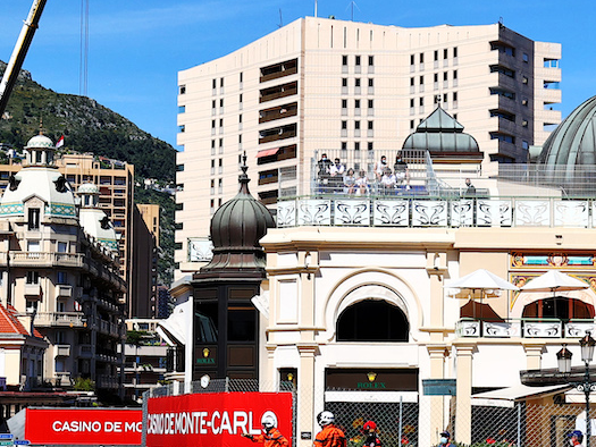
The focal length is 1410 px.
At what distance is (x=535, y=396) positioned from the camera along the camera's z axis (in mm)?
38765

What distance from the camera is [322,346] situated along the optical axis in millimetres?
47592

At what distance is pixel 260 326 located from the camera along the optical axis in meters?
52.3

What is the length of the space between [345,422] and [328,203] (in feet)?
25.1

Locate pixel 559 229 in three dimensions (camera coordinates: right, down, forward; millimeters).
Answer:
(9040, 211, 48329)

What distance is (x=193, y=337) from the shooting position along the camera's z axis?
53354 millimetres

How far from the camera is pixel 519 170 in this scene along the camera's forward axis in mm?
55735

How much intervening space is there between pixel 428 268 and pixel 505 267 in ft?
8.77

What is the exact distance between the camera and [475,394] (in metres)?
47.0

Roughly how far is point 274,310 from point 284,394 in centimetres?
1810

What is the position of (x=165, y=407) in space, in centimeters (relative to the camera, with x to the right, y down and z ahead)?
(-334, 465, 3554)

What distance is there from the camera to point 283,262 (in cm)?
4835

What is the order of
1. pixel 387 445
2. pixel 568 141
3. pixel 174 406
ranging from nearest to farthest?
pixel 174 406 < pixel 387 445 < pixel 568 141

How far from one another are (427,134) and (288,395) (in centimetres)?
3006

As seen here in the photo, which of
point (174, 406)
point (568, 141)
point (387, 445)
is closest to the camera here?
point (174, 406)

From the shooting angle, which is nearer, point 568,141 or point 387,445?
point 387,445

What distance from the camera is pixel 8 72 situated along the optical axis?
4519cm

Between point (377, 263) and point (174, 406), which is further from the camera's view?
point (377, 263)

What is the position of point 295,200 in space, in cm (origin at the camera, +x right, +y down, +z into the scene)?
(-7, -81, 4932)

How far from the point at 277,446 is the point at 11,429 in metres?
25.9

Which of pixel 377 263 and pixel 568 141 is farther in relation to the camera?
pixel 568 141

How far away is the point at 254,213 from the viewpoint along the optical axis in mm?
54659

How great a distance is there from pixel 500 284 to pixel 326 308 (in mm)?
6134
